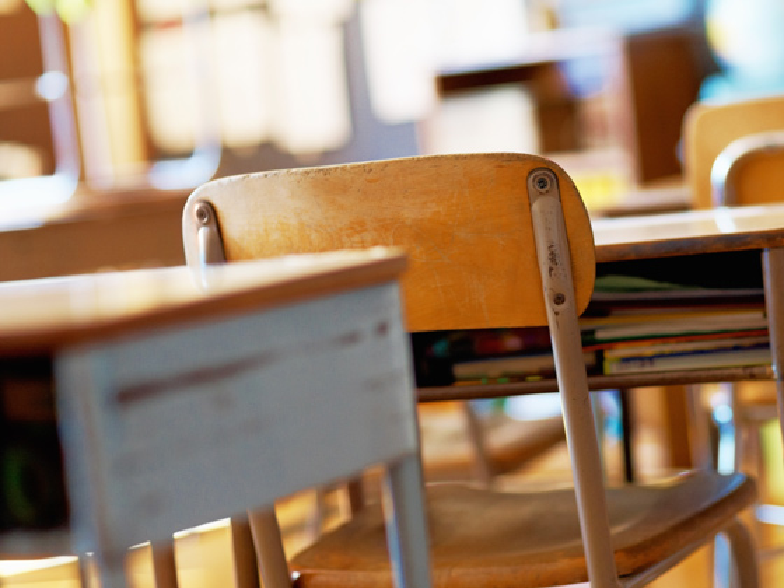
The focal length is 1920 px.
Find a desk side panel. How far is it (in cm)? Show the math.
Location: (231, 413)
Edge pixels: (69, 469), (410, 357)
Size in pixels = sqrt((410 - 69)**2 + (469 - 357)**2) = 359 px
Physical size ~ 27.7 cm
Depth = focal length * physical size / size in pixels = 1920 * 27.7 / 359 = 148.1 cm
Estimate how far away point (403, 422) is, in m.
1.619
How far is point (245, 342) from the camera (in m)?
1.490
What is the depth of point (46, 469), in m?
1.443
